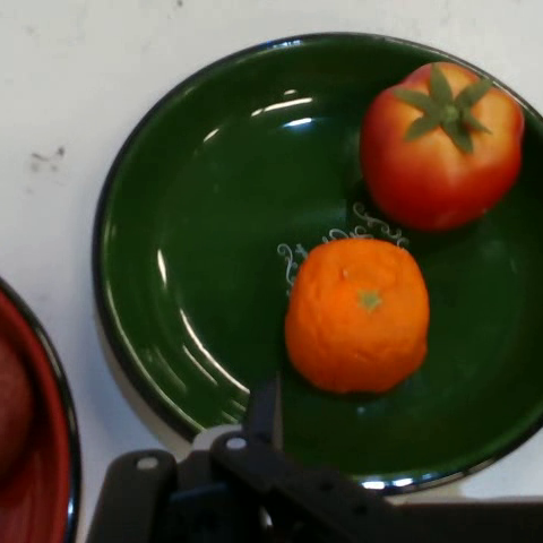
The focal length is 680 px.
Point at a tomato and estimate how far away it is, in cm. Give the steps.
Pixel: (441, 144)
Opposite edges: (442, 62), (442, 230)
Size in the image = 230 - 62 = 168 px
True size: about 7.4 cm
Distance from the camera = focal length * true size / size in the image = 680 * 7.4 / 168 = 30.0 cm
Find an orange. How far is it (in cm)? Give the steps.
Pixel: (359, 315)
Opposite edges: (357, 236), (357, 393)
Size in the image = 393 - 236 = 157 px
True size: about 6.5 cm
Distance from the camera = focal length * true size / size in the image = 680 * 6.5 / 157 = 28.2 cm
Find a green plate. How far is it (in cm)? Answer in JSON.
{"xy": [201, 227], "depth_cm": 33.5}
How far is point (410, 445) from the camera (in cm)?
28.3
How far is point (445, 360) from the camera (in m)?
0.309
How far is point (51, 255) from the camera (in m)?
0.331
